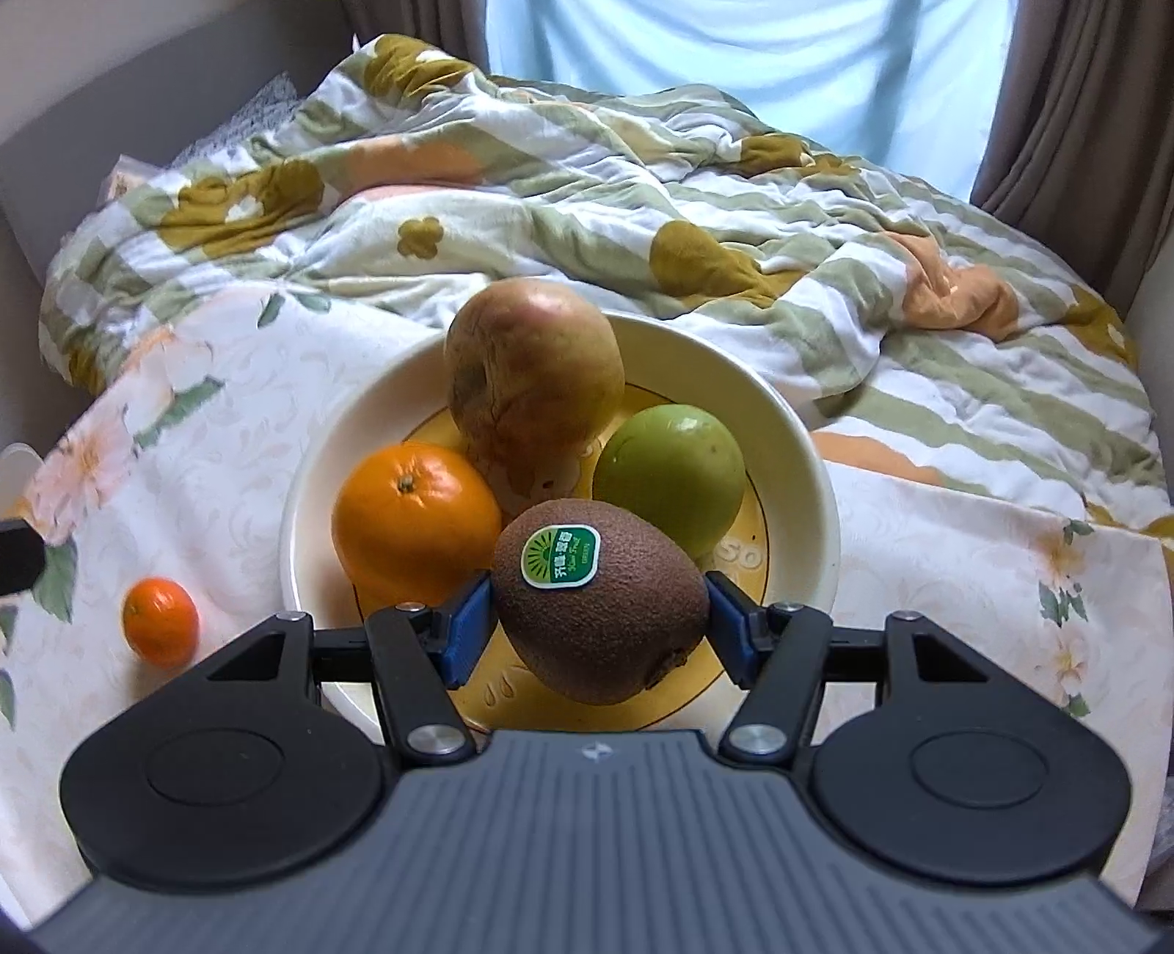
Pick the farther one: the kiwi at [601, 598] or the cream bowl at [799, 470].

The cream bowl lies farther out.

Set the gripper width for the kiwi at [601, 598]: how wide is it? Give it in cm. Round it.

Looks like 4 centimeters.

